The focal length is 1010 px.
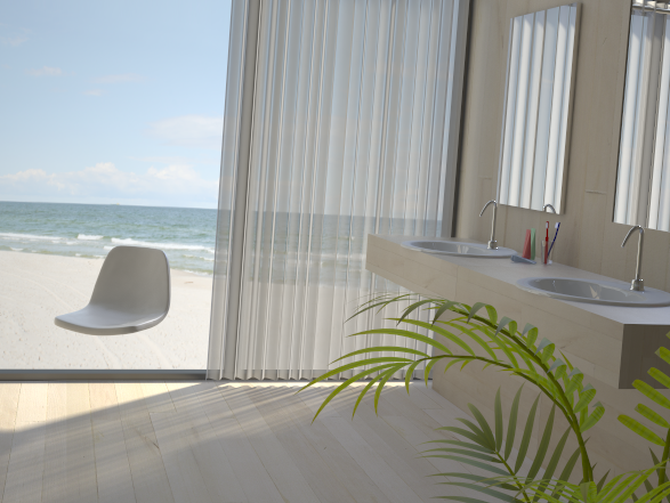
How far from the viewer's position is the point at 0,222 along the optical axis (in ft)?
47.7

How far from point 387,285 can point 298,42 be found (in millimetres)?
1292

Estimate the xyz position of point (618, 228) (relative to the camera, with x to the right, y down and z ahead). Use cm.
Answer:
(105, -8, 369)

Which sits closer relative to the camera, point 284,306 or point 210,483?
point 210,483

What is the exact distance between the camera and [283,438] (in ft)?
13.6

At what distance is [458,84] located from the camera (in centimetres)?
506

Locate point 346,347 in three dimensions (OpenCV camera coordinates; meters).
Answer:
(0.06, 0.48, 5.12)

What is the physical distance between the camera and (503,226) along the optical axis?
15.3 feet

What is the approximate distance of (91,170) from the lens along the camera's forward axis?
14.8 metres

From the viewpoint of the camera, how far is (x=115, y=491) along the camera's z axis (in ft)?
11.3

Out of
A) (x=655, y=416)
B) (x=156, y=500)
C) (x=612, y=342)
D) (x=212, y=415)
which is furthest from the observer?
(x=212, y=415)

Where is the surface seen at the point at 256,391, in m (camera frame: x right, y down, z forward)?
(-0.37, 0.66, 4.87)

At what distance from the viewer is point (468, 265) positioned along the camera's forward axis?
3.82m

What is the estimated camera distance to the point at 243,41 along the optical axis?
188 inches

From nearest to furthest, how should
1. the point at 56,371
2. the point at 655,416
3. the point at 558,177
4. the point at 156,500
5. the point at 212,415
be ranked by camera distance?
the point at 655,416 < the point at 156,500 < the point at 558,177 < the point at 212,415 < the point at 56,371

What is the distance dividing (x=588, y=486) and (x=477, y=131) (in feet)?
13.3

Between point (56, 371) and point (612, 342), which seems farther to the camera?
point (56, 371)

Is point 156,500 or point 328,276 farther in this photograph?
point 328,276

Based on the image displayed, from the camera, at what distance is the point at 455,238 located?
5.00m

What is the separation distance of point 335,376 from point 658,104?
2.28m

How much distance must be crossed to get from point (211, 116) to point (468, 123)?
1019 cm

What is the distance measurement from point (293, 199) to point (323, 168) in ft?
0.68

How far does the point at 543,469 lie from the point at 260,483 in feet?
3.65
